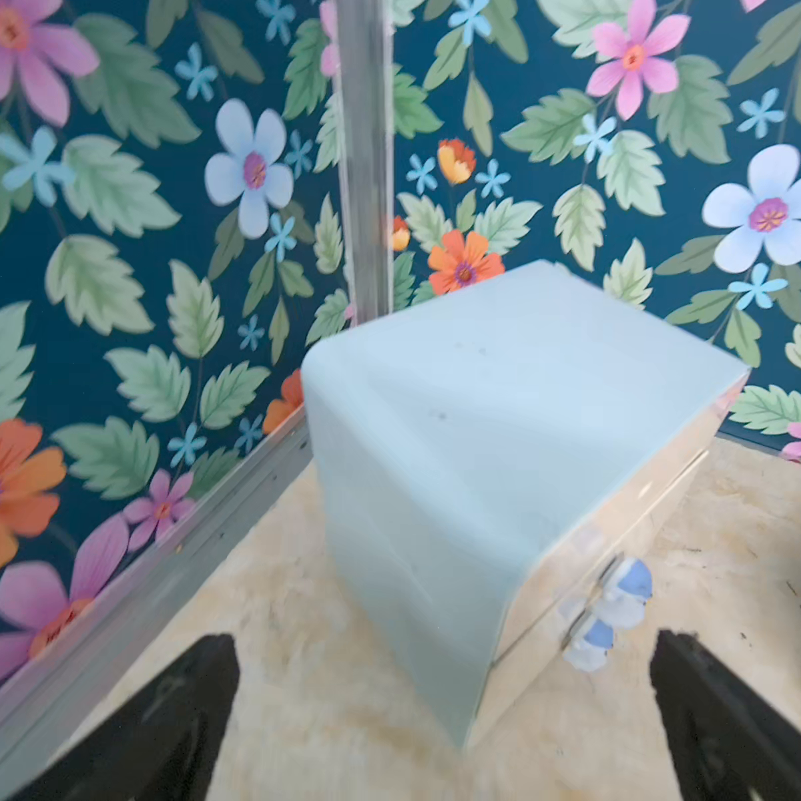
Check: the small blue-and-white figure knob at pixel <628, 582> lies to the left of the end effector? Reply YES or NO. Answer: NO
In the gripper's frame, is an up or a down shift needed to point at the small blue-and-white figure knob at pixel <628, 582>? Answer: down
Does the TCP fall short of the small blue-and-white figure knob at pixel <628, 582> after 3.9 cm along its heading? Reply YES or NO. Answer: YES
